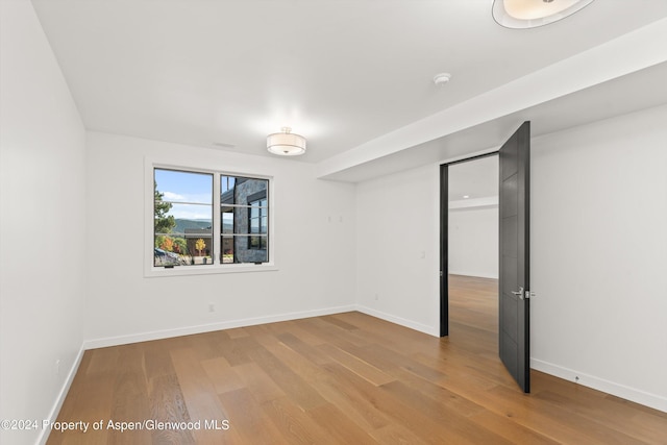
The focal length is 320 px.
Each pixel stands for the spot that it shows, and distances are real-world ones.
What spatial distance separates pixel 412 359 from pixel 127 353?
131 inches

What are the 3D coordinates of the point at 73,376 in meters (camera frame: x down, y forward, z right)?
(1.50, 3.15, -2.53)

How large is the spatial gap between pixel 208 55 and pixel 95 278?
3.24m

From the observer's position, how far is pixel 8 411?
61.5 inches

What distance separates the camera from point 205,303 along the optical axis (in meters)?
4.75

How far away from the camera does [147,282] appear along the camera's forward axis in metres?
4.35

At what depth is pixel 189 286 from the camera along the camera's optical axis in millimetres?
4629

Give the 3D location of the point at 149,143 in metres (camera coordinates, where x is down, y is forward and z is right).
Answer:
(-1.08, 4.41, -2.50)

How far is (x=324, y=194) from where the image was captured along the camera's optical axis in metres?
5.89

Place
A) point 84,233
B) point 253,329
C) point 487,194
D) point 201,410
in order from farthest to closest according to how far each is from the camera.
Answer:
point 487,194
point 253,329
point 84,233
point 201,410

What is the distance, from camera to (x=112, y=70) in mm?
2596

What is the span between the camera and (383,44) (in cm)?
224

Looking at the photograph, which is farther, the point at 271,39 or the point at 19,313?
the point at 271,39

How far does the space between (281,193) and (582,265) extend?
4.09 m

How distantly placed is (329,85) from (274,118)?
3.17 feet

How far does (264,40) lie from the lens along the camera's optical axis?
7.20 feet

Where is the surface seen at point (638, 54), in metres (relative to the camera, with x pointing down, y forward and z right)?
(-1.06, 2.05, 1.93)

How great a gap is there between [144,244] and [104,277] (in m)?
0.59

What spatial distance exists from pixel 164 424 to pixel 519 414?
2.70 meters

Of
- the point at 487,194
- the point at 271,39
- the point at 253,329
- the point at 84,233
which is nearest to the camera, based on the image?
the point at 271,39

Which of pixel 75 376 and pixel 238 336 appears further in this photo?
pixel 238 336

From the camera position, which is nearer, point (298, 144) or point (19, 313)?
point (19, 313)

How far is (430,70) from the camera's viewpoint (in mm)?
2588
